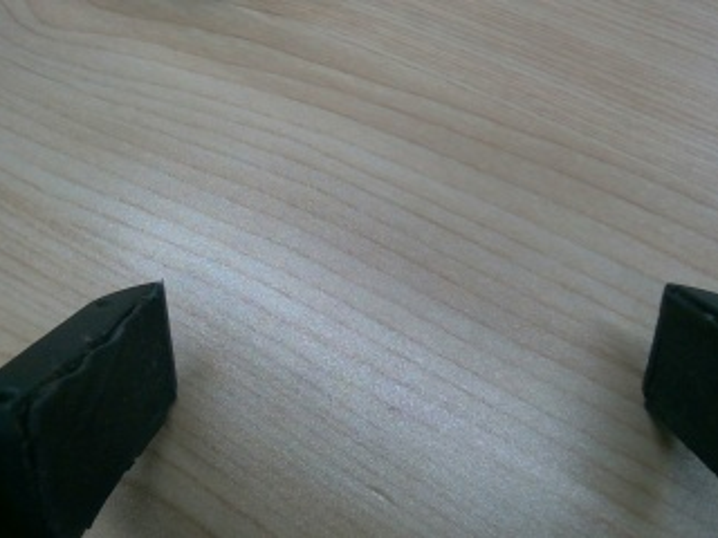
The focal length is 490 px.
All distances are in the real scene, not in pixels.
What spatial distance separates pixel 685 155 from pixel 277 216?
0.331 feet

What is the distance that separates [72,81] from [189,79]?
32 millimetres

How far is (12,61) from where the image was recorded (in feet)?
0.452

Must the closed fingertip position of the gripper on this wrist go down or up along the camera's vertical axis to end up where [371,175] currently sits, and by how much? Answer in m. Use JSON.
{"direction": "up", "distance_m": 0.029}

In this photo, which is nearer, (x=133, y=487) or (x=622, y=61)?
(x=133, y=487)

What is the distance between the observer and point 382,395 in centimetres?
9.5

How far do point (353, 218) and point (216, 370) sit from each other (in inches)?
1.76

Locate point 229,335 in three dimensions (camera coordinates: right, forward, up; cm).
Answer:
(-2.7, 10.2, -1.4)

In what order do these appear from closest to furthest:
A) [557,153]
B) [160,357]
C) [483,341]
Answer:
[160,357] < [483,341] < [557,153]

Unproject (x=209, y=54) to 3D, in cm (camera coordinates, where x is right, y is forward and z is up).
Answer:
(-4.2, 13.7, 6.0)

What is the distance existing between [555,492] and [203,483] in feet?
0.210

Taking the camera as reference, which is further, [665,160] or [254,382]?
[665,160]

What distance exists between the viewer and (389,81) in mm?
132

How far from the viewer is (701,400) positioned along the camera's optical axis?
71 millimetres

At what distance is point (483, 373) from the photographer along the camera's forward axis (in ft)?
0.317

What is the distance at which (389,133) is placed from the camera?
0.406 ft

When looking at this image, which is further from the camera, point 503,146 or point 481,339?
point 503,146

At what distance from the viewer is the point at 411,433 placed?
0.092 meters

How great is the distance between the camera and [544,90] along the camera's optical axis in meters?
0.129

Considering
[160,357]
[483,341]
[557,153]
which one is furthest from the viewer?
[557,153]

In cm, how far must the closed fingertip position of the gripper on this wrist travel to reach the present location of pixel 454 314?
1.5

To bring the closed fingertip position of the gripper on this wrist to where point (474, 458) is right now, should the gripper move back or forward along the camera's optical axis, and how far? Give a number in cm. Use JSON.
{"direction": "back", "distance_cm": 2.2}

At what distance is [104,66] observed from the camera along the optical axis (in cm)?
13.6

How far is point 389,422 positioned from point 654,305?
0.061m

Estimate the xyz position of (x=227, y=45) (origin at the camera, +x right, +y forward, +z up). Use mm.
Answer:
(-37, 139, 64)

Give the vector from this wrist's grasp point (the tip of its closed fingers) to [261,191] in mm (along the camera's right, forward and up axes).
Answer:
(-33, 4, 25)

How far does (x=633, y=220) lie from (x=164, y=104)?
0.121 metres
